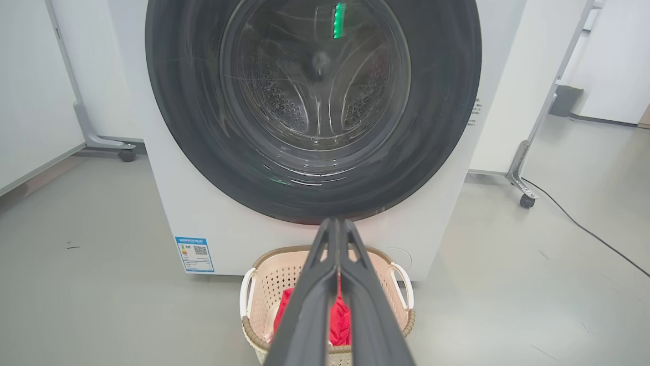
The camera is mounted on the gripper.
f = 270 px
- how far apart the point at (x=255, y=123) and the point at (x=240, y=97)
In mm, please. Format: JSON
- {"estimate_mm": 46}
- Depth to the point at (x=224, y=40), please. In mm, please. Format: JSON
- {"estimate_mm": 403}
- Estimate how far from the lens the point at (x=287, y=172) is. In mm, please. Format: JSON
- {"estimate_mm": 473}
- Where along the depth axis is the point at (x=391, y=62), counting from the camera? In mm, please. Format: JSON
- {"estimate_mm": 414}
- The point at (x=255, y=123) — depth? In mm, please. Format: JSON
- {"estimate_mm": 462}
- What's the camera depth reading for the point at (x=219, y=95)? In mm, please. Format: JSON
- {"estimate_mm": 430}
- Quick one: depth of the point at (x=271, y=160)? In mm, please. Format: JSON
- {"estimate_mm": 468}
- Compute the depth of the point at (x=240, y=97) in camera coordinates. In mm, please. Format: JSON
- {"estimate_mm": 445}
